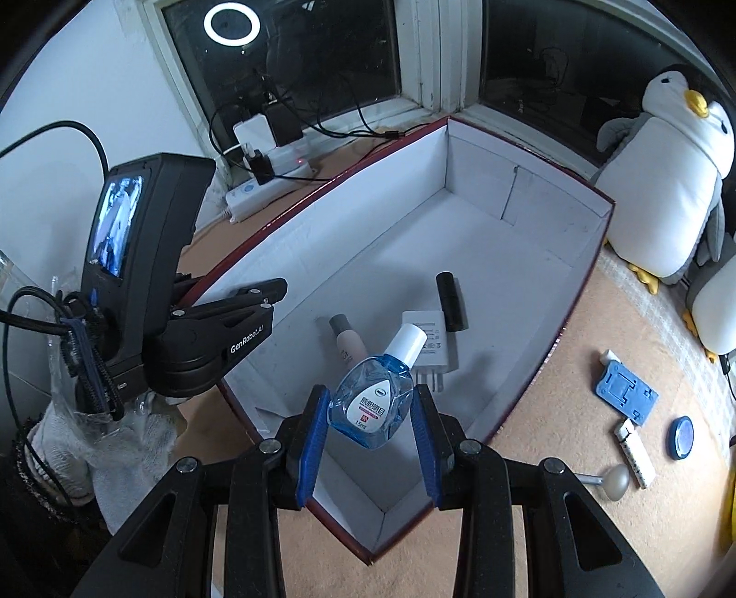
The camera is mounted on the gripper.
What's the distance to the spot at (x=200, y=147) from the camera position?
10.4 inches
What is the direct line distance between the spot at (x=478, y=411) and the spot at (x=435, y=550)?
4.6 inches
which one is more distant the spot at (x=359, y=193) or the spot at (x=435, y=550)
The spot at (x=359, y=193)
